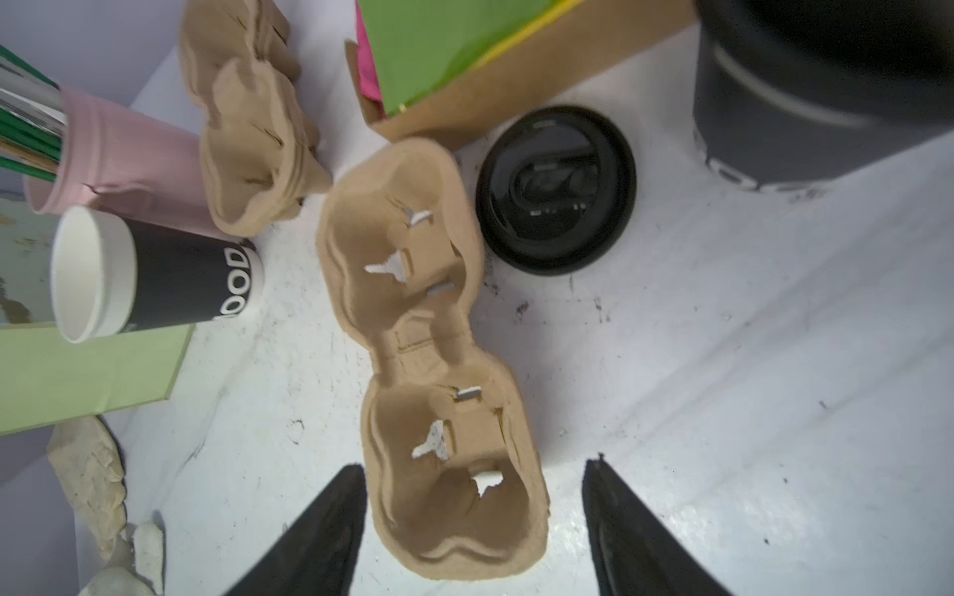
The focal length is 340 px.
**If the robot must leave behind whichever item appears nearer the bottom of the photo, which of the black lid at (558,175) or the brown pulp cup carrier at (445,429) does it take?**
The black lid.

**Tearing strips off a print of this image starting at its bottom, which of the brown pulp cup carrier or the black lid is torn away first?**
The brown pulp cup carrier.

